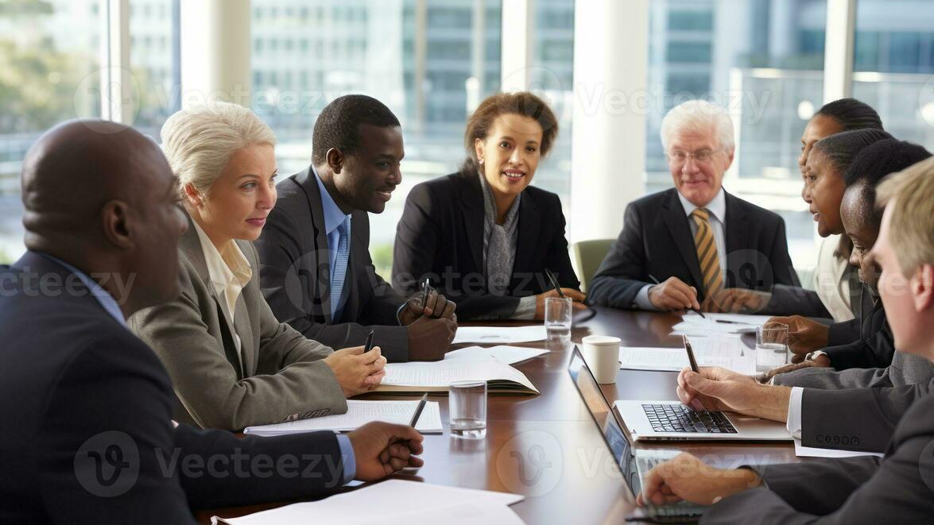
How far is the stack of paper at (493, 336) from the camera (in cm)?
341.8
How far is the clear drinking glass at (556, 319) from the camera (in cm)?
329.1
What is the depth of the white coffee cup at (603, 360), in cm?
271.5
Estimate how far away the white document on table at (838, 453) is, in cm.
207.8
